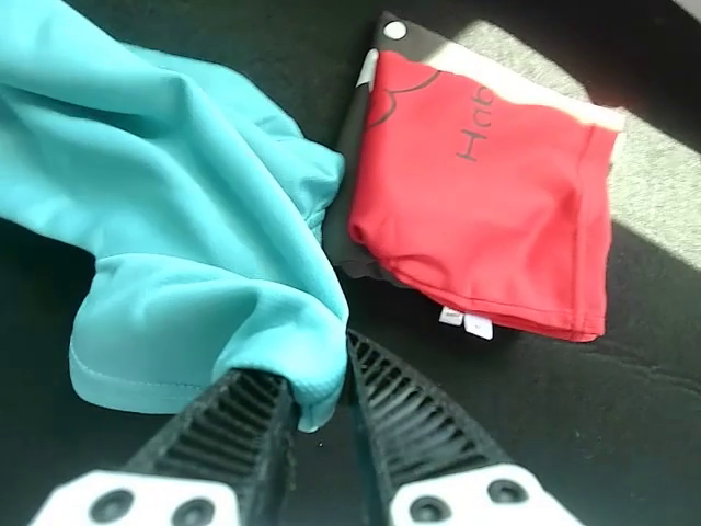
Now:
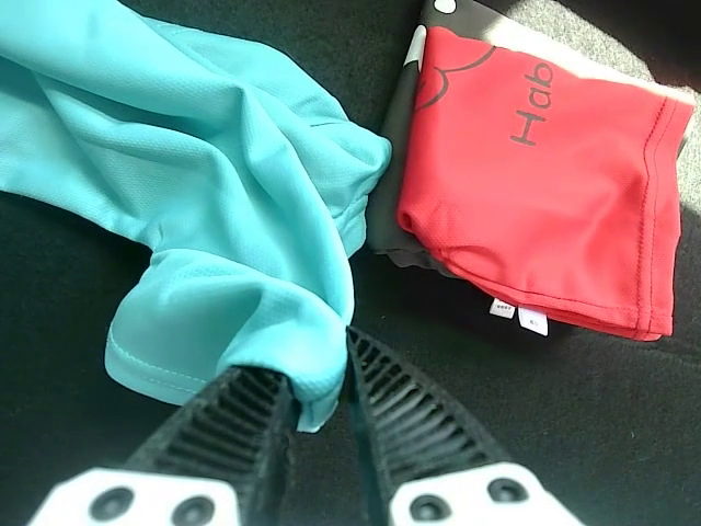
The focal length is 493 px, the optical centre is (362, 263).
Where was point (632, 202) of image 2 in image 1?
[567, 214]
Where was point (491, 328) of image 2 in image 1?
[441, 335]
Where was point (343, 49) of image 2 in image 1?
[298, 71]
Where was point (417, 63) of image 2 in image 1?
[368, 84]
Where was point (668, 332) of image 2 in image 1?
[601, 332]
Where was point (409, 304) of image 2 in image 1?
[364, 312]
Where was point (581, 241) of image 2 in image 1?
[521, 251]
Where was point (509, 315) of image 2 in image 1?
[458, 322]
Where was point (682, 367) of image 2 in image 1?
[623, 369]
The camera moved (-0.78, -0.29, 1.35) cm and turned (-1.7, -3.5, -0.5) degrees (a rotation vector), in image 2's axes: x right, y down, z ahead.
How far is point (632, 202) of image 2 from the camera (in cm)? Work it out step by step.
Same point in image 1: (567, 214)
Lens distortion: small
Without the rotation = (567, 214) rotated by (1.7, 3.5, 0.5) degrees = (605, 200)
Shift in x = 605 - 632 = -27 px
Pixels from centre = 605 - 362 = 243 px
Depth = (focal length * move right - pixels from centre * move ahead) / shift = (493 * (-0.78) - 243 * 1.35) / (-27) = (-384.54 - 328.05) / (-27) = -712.59 / (-27) = 26.4 cm
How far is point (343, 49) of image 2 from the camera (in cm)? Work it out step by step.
Same point in image 1: (298, 71)
Lens distortion: small
Without the rotation = (298, 71) rotated by (1.7, 3.5, 0.5) degrees = (330, 55)
Shift in x = 330 - 343 = -13 px
Pixels from centre = 330 - 362 = -32 px
Depth = (focal length * move right - pixels from centre * move ahead) / shift = (493 * (-0.78) - (-32) * 1.35) / (-13) = (-384.54 - (-43.2)) / (-13) = -341.34 / (-13) = 26.3 cm
